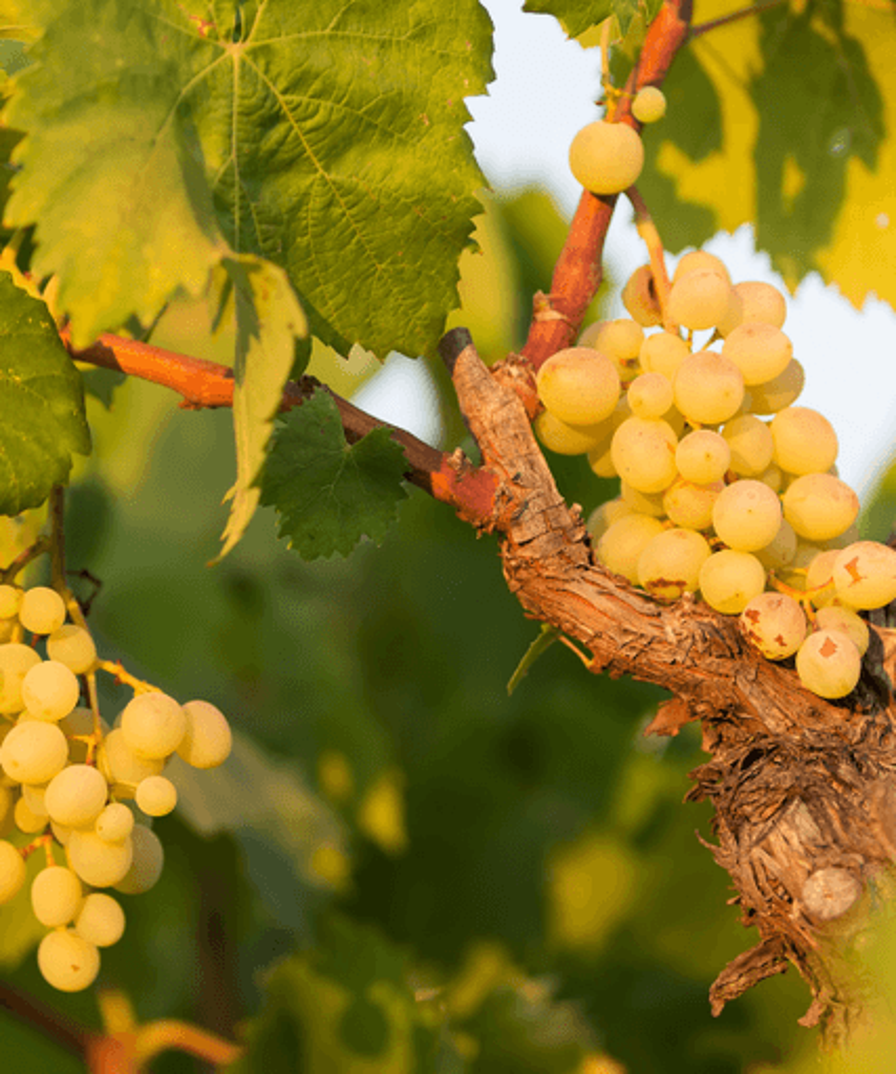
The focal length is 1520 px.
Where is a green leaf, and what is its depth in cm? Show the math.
Pixel: (259, 372)
Edge pixels: (225, 554), (269, 263)
Size in pixels = sqrt((269 - 225)^2 + (554 - 263)^2) = 294 px
Real size: about 5.5 cm
Distance from the camera = focal length * real size / size in pixels = 1520 * 5.5 / 294 = 28.4 cm
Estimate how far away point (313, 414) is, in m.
0.343
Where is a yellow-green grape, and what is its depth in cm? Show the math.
Pixel: (580, 387)
Edge pixels: (542, 368), (615, 403)
Size in pixels = sqrt((615 - 542)^2 + (403 - 368)^2) = 81 px
Real size: about 1.8 cm
Distance from the camera = focal length * real size / size in pixels = 1520 * 1.8 / 81 = 33.8 cm
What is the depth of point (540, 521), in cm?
34.3
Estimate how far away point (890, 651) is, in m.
0.346
